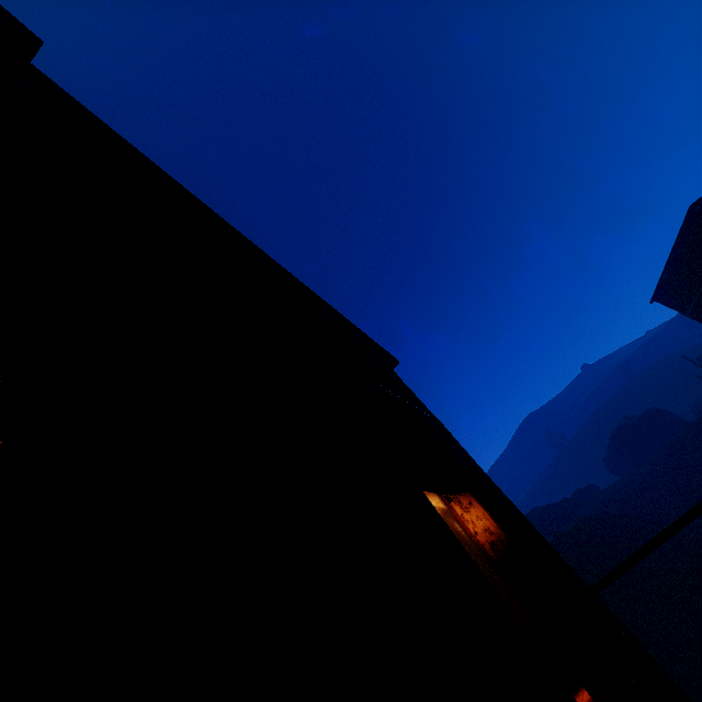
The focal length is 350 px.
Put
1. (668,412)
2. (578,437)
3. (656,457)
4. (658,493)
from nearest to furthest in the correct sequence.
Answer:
1. (658,493)
2. (656,457)
3. (668,412)
4. (578,437)

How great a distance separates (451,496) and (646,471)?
46945mm

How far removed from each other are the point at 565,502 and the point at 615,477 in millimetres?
26122

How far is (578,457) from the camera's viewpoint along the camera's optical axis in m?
69.9

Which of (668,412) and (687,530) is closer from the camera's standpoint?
(687,530)

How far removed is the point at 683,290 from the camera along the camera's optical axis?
2203cm

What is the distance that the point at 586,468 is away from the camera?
221ft

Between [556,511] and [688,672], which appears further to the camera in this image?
[556,511]

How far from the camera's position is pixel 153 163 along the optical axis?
4078 mm

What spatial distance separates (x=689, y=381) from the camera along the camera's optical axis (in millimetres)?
58875

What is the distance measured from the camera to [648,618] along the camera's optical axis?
1805 centimetres

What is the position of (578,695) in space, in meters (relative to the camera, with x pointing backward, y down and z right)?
(-4.18, 4.11, 2.71)

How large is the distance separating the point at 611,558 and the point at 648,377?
5809 cm

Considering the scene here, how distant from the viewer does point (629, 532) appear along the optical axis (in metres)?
25.7

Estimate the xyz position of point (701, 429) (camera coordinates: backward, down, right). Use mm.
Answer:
(-34625, 7737, 34571)

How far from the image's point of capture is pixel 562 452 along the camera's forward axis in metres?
75.4

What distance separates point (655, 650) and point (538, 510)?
110 feet

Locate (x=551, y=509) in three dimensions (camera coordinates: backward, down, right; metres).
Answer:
(-42.12, 19.02, 24.02)

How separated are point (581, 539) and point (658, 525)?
560 cm

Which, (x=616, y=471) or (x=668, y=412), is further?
(x=616, y=471)

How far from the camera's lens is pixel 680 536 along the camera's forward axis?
23.7 m

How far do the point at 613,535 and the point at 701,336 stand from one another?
264 ft

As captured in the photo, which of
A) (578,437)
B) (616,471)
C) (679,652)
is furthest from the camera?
(578,437)
